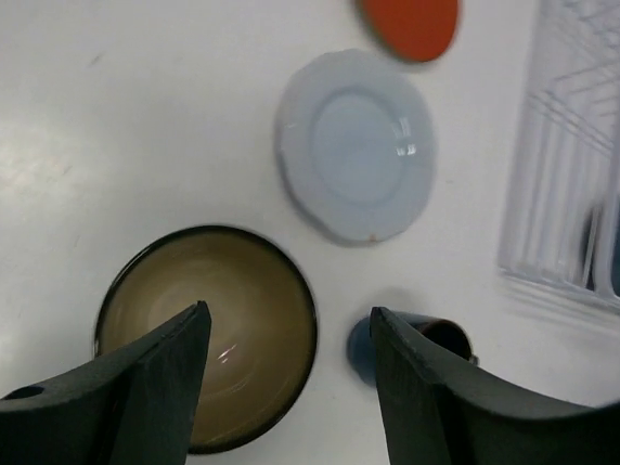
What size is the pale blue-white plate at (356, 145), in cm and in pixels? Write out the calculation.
Actual span ≈ 14.7 cm
Edges: (336, 52), (376, 240)
Span in the image = √((376 - 336)² + (240 - 52)²) = 192 px
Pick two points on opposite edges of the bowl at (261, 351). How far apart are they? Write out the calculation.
Actual span ≈ 12.3 cm
Edges: (140, 252), (290, 407)
Span in the image = √((290 - 140)² + (407 - 252)²) = 216 px
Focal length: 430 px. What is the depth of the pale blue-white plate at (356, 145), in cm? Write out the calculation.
Distance from the camera = focal length · actual span / span in the image = 430 · 14.7 / 192 = 32.9 cm
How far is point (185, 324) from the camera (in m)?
0.124
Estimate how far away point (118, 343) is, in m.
0.220
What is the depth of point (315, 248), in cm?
33.0
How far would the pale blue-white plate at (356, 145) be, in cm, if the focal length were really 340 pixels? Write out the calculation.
Distance from the camera = focal length · actual span / span in the image = 340 · 14.7 / 192 = 26.0 cm
